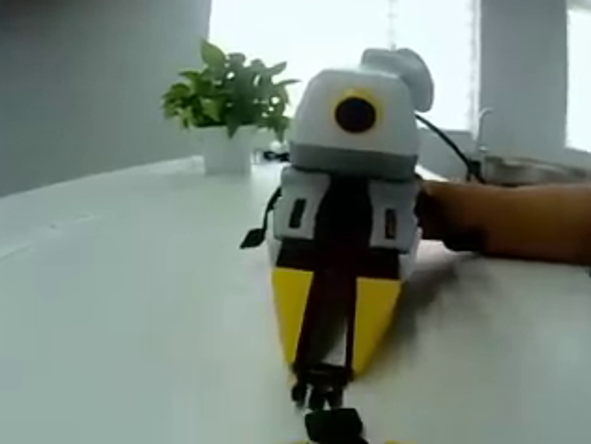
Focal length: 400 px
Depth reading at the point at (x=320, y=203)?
23.5 centimetres

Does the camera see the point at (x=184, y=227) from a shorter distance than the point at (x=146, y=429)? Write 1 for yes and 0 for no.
0

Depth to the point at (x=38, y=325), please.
21.6 centimetres

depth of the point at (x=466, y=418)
13.8 centimetres

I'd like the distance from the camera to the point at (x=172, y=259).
34.4 centimetres

